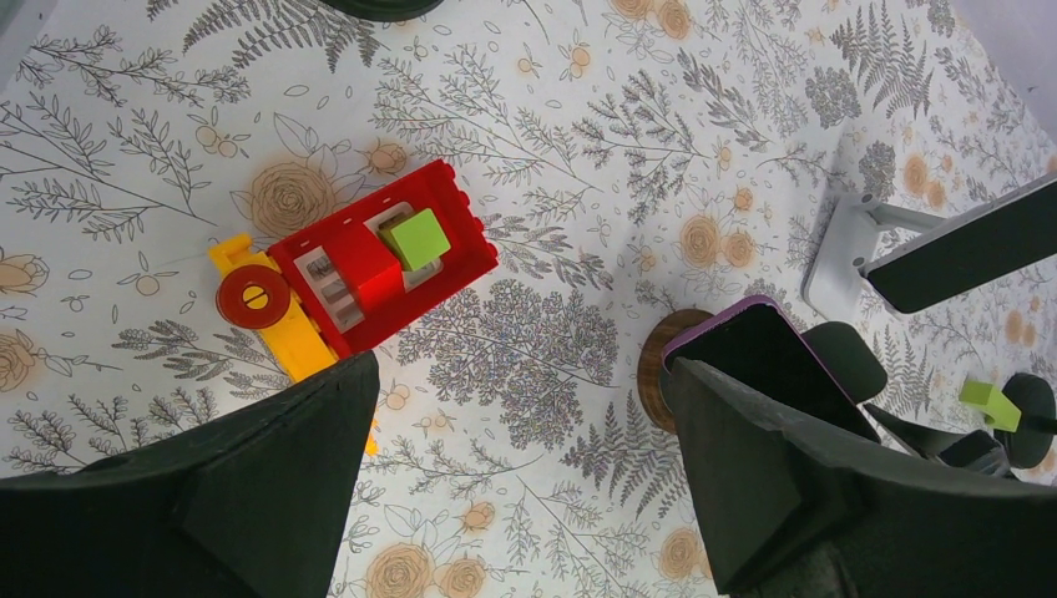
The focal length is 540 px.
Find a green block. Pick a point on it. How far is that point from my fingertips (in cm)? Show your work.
Where the fingertips would meet: at (523, 372), depth ≈ 14.9 cm
Green block: at (416, 239), depth ≈ 27.7 cm
Ahead = object depth - fingertip depth = 27.7 - 14.9 = 12.8 cm
Right of the fingertips ≈ -5.7 cm
Down from the fingertips ≈ -5.2 cm
Total distance = sqrt(ahead^2 + right^2 + down^2) = sqrt(12.8^2 + (-5.7)^2 + (-5.2)^2) = 14.9 cm
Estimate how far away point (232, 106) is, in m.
0.263
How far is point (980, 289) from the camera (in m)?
0.585
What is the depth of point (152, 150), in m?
0.250
